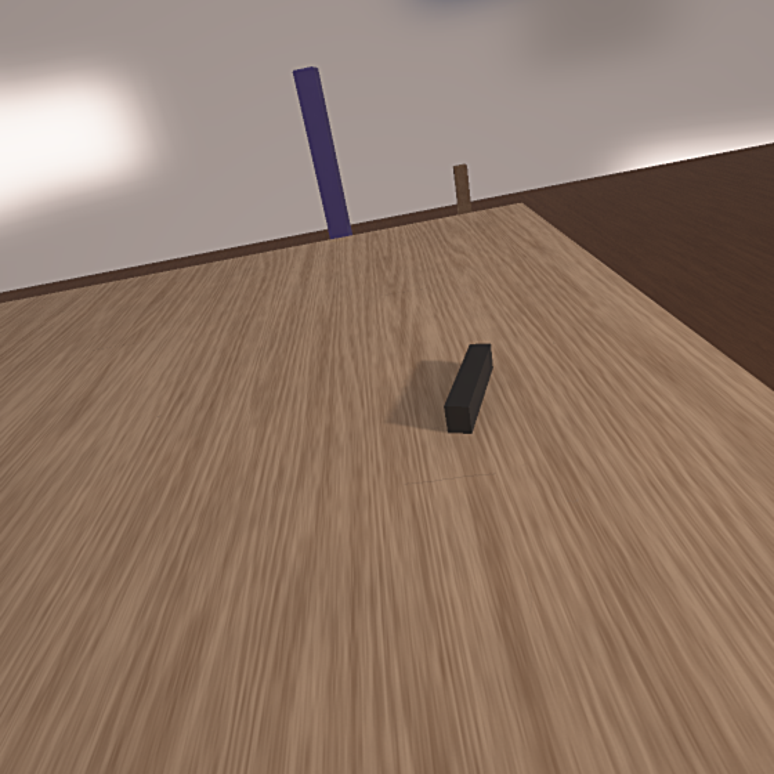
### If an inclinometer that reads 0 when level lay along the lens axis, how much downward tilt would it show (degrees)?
29 degrees.

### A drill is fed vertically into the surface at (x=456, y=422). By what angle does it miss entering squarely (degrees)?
90 degrees.

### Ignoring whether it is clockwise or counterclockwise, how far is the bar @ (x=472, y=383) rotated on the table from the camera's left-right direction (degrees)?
72 degrees.

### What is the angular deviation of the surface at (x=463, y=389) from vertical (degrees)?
90 degrees.

